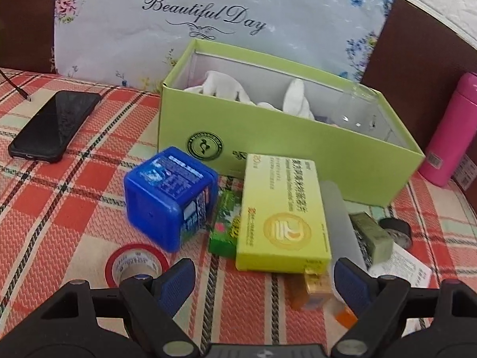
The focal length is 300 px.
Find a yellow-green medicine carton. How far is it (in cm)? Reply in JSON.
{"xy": [282, 216], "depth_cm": 22.3}
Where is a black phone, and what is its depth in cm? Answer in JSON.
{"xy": [55, 125], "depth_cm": 26.9}
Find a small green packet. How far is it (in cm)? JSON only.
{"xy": [225, 224], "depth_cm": 23.4}
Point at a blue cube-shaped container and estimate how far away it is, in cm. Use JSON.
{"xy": [170, 196], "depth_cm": 19.3}
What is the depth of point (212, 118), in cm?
25.3
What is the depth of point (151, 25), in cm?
34.2
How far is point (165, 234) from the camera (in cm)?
20.5
